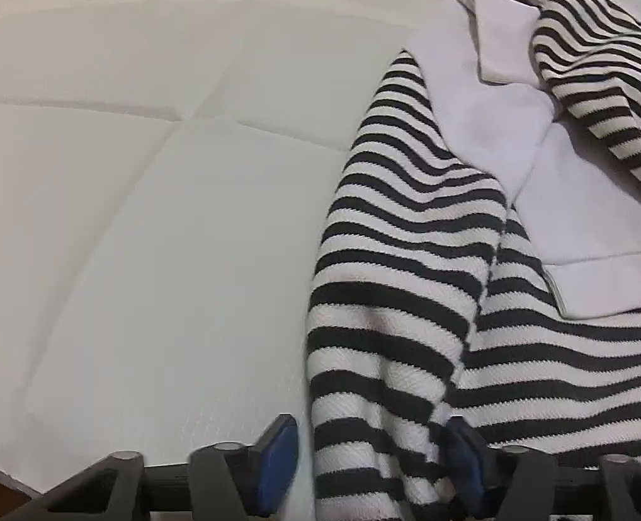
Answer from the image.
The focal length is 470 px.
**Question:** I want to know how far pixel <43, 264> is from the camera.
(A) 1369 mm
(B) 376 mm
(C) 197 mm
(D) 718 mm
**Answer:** C

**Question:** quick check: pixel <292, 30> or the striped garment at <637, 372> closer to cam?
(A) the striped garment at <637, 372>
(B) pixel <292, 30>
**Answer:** A

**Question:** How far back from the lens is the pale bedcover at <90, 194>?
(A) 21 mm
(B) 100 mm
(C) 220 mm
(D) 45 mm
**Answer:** C

